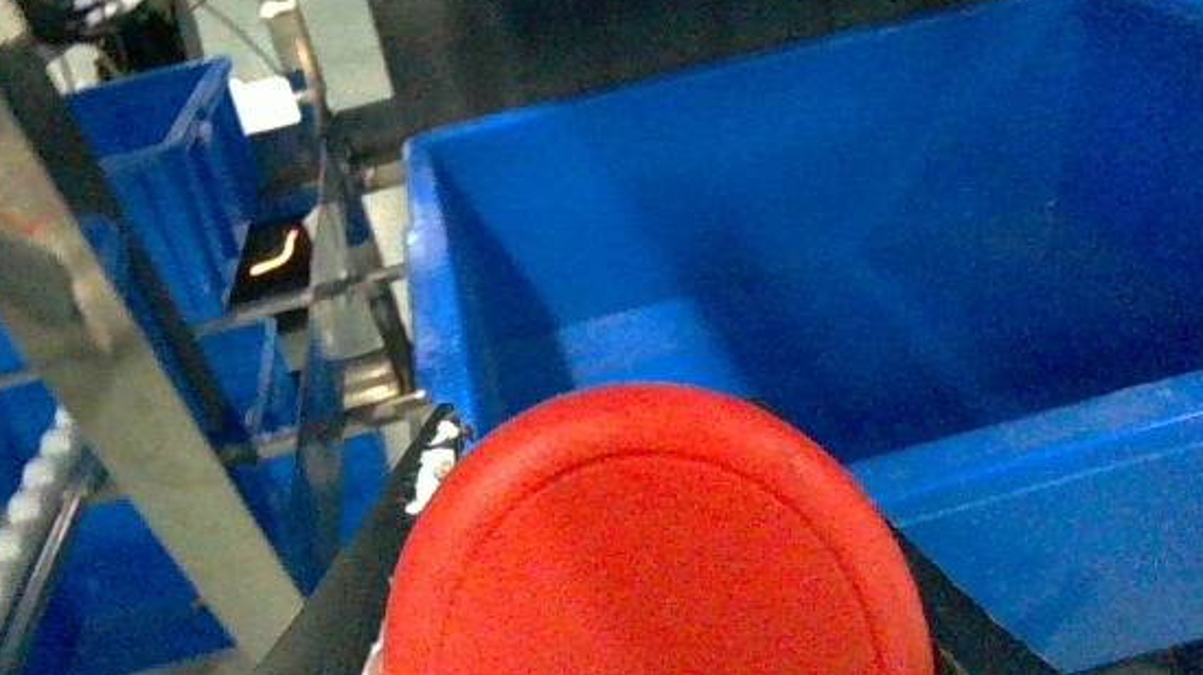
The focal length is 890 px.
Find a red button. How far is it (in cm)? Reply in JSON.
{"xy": [656, 566], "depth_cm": 6.4}
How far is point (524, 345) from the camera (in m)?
0.618
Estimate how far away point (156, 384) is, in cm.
30.2
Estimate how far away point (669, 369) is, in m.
0.570
